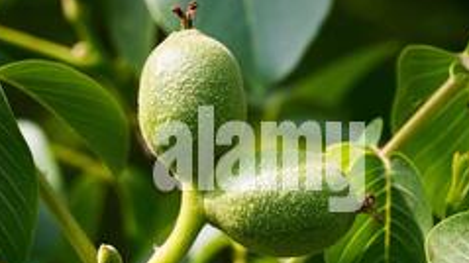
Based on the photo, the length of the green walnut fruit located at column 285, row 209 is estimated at 33 mm.
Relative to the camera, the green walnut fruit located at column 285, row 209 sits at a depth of 382 mm.
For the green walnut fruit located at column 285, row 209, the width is 19 mm.
